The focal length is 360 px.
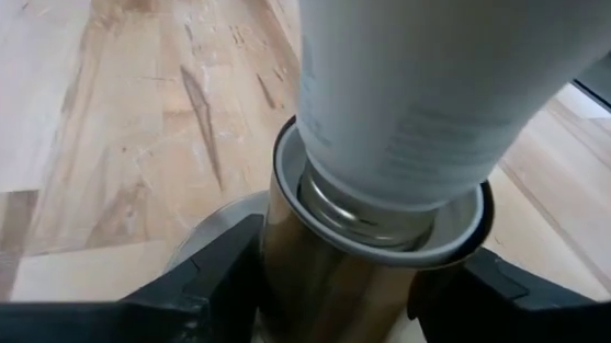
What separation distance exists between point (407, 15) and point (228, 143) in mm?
117

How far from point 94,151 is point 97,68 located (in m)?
0.06

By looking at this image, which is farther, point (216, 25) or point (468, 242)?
point (216, 25)

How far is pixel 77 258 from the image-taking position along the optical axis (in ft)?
0.34

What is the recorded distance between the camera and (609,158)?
0.21m

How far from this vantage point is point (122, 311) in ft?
0.11

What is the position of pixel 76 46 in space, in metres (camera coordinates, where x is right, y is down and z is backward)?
(-0.117, -0.064, -0.179)

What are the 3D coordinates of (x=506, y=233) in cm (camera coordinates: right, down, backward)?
(8.6, 2.7, -15.2)

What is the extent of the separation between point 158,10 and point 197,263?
20.2 cm

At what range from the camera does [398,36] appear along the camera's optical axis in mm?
45

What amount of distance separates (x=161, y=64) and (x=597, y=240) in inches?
8.87

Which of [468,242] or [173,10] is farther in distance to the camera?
[173,10]

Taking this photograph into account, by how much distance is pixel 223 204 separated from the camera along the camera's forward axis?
0.13 meters

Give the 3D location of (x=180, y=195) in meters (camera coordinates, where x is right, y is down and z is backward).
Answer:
(-0.045, 0.009, -0.128)

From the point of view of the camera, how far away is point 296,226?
0.07m

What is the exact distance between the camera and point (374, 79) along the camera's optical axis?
0.162ft

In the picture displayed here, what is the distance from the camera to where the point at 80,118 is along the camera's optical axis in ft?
0.48

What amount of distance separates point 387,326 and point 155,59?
16.9 centimetres

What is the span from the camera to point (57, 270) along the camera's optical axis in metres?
0.10

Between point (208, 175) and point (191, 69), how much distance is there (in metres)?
0.07

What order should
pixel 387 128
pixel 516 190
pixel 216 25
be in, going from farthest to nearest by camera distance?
pixel 216 25
pixel 516 190
pixel 387 128

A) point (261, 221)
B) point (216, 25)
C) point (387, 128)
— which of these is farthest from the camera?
point (216, 25)

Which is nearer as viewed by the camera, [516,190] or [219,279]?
[219,279]
